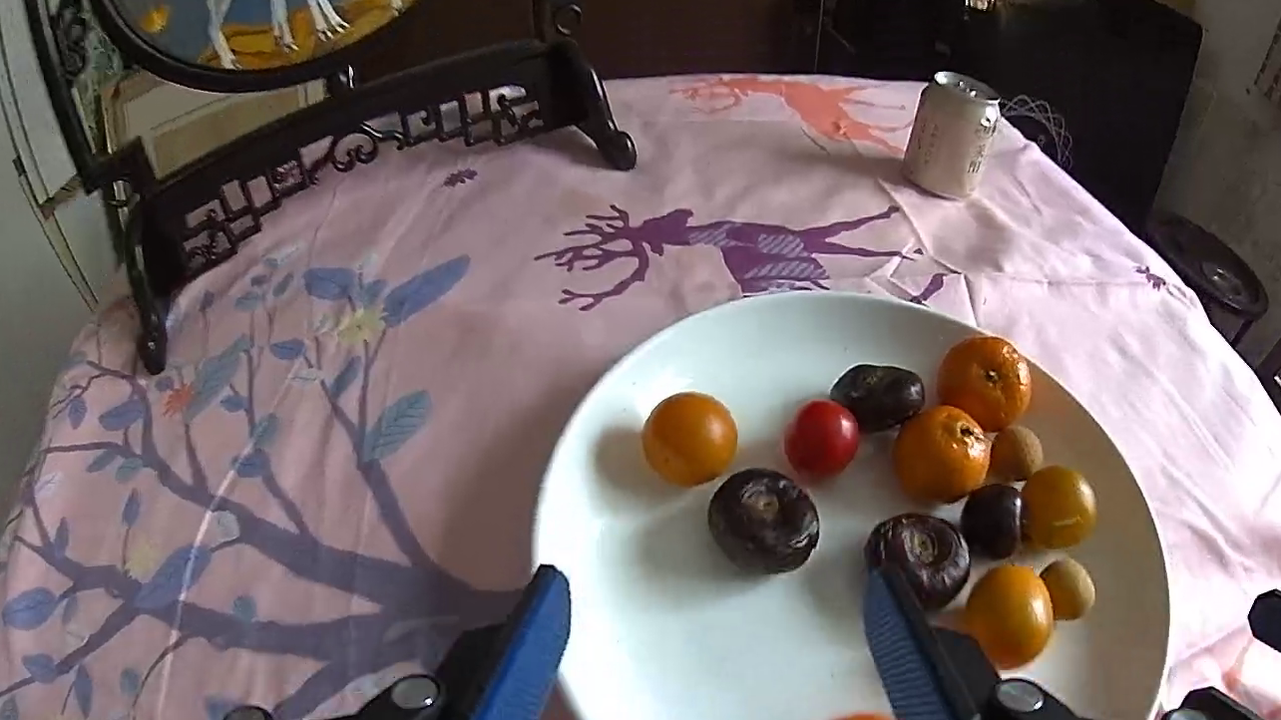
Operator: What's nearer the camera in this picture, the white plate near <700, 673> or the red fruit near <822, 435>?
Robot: The white plate.
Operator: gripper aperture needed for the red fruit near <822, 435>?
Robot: 1.1 in.
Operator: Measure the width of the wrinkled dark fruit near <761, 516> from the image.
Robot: 1.7 in.
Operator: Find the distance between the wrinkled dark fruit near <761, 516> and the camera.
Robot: 8.6 in.
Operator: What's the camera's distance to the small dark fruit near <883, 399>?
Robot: 9.9 in.
